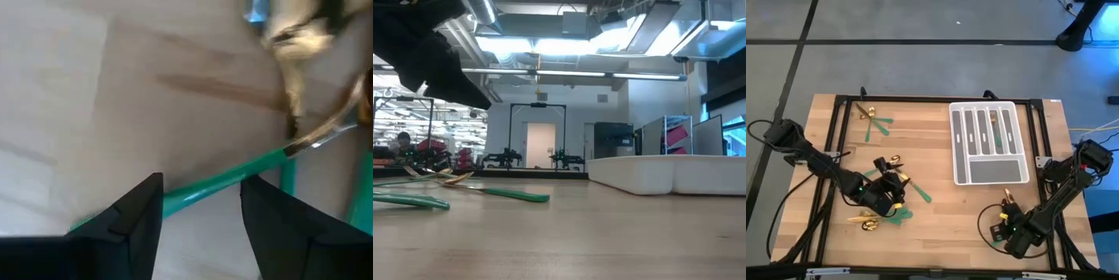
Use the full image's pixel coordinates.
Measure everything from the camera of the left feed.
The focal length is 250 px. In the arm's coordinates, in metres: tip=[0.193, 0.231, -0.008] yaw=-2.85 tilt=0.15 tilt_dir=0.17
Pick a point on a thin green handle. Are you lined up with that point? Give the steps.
Thin green handle: pixel (228, 175)
Going straight down, the gripper lands at: (204, 183)
Gap right in the picture: about 0.011 m
Gap up in the picture: about 0.007 m
Picture right, in the arm's axes = (cos(yaw), sin(yaw)) = (cos(-2.85), sin(-2.85)) = (-0.958, -0.287)
Picture up, in the arm's axes = (-sin(yaw), cos(yaw)) = (0.287, -0.958)
Move = gap right * picture right + gap up * picture up = 0.011 * (-0.958, -0.287) + 0.007 * (0.287, -0.958) = (-0.009, -0.010) m
Target = tip + move = (0.193, 0.231) + (-0.009, -0.010) = (0.184, 0.221) m
Distance to move = sqrt((-0.009)^2 + (-0.010)^2) = 0.013 m
Lined up (within 0.02 m)? 0.013 < 0.02, so yes
